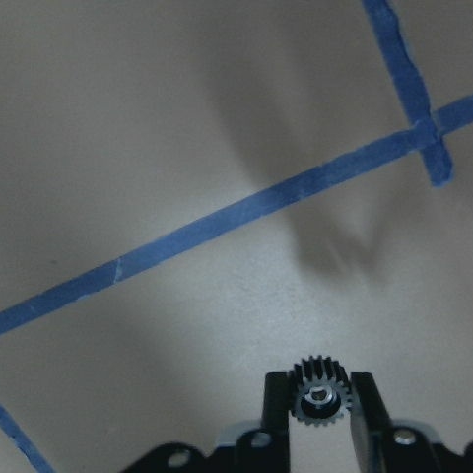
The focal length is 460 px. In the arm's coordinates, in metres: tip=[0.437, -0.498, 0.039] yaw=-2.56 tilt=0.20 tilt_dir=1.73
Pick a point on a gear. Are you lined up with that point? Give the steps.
Gear: pixel (320, 388)
Where the gripper would land: (318, 401)
Offset right in the image ≈ 0.000 m
Offset up in the image ≈ 0.006 m
Image right, in the arm's axes = (cos(yaw), sin(yaw)) = (cos(-2.56), sin(-2.56)) = (-0.836, -0.549)
Image up, in the arm's axes = (-sin(yaw), cos(yaw)) = (0.549, -0.836)
Move = offset right × image right + offset up × image up = 0.000 × (-0.836, -0.549) + 0.006 × (0.549, -0.836) = (0.003, -0.005) m
Target = tip + move = (0.437, -0.498) + (0.003, -0.005) = (0.440, -0.503) m
Distance to move = √(0.003² + (-0.005)²) = 0.006 m
Lined up (within 0.02 m)? 0.006 < 0.02, so yes
